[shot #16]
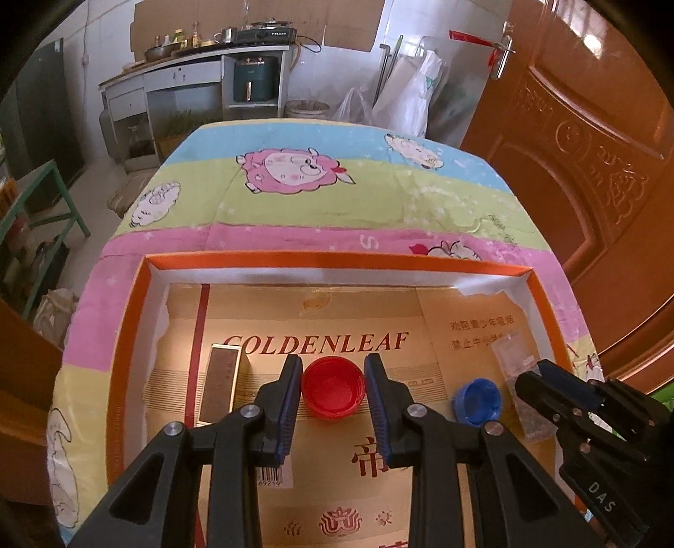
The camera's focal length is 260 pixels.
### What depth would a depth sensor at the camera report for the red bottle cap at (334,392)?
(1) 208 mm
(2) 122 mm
2

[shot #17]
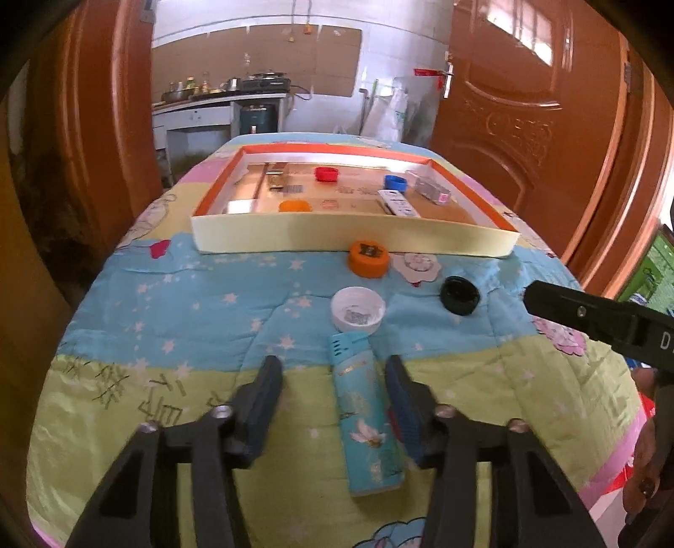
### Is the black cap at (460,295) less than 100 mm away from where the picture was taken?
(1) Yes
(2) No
2

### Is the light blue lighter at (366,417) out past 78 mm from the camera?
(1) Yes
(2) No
1

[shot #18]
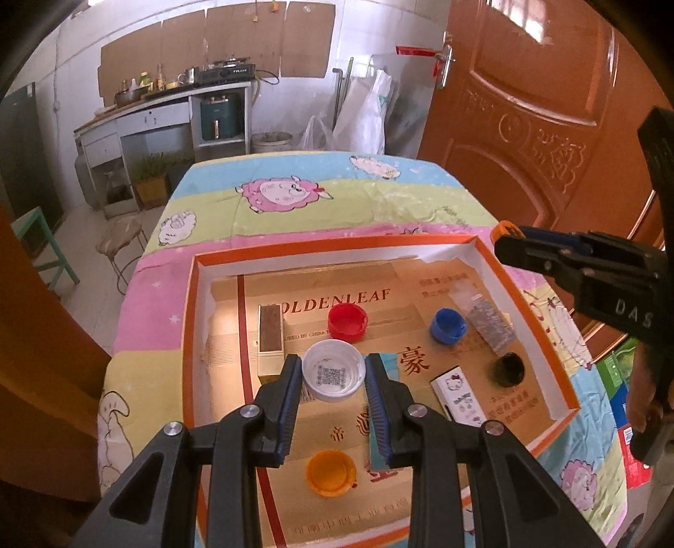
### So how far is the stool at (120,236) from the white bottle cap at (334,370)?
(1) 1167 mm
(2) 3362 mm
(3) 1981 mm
1

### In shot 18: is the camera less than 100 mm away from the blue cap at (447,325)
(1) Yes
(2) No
2

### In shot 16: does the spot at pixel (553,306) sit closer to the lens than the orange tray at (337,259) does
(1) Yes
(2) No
2

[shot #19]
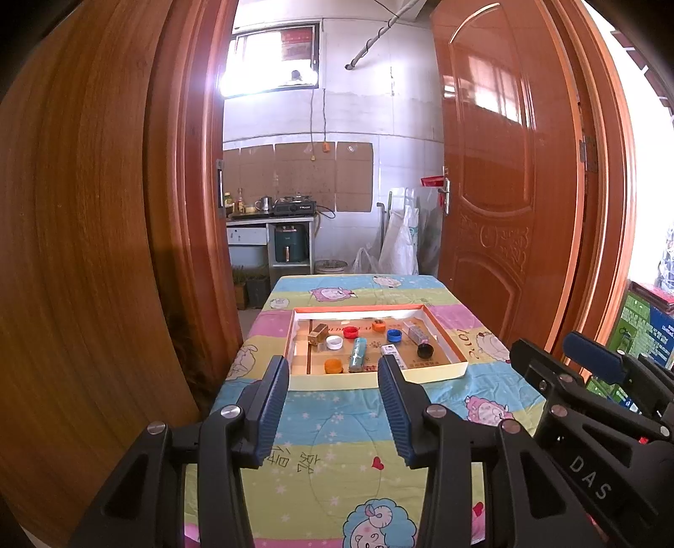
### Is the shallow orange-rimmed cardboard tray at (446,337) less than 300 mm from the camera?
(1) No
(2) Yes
1

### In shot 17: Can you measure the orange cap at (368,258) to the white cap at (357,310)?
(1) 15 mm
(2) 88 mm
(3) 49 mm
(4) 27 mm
3

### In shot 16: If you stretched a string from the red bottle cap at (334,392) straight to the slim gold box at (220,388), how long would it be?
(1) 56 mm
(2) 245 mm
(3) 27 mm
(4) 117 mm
1

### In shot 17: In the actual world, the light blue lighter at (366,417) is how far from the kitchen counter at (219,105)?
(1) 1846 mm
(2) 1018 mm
1

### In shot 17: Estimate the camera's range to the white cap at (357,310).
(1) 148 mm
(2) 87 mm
1

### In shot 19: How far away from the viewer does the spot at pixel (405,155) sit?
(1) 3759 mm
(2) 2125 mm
2

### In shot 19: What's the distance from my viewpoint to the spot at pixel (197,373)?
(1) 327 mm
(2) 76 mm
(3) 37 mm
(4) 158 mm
1

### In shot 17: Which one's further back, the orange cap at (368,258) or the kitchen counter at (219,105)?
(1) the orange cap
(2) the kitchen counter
2

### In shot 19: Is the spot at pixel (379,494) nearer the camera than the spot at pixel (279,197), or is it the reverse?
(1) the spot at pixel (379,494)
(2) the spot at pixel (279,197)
1

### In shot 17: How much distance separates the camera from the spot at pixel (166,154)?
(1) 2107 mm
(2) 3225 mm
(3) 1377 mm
3

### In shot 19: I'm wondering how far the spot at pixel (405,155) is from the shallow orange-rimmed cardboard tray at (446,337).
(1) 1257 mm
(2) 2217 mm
2

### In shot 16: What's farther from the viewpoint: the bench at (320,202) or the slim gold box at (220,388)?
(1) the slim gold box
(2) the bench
2

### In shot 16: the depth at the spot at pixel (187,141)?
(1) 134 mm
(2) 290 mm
2

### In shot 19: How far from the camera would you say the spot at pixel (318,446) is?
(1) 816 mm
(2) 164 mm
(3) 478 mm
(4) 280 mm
4

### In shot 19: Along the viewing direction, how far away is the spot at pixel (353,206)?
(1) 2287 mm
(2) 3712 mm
1

